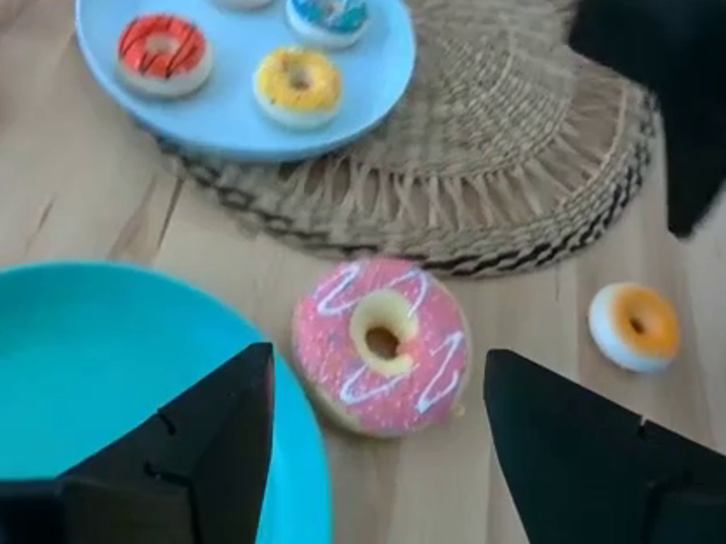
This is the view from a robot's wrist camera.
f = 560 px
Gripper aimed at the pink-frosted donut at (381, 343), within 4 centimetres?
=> no
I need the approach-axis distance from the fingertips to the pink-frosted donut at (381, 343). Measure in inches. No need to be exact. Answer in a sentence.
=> Moving straight along its axis, the tool tip reaches the level of the pink-frosted donut at (381, 343) after 6 inches.
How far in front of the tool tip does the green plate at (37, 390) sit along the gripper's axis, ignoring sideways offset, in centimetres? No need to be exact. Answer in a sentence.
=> The fingertips would draw level with the green plate at (37, 390) after a forward move of 11 centimetres.
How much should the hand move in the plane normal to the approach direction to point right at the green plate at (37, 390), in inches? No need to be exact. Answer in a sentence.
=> Aligning the claw with the green plate at (37, 390) in the gripper frame takes 5 inches left and 3 inches down.
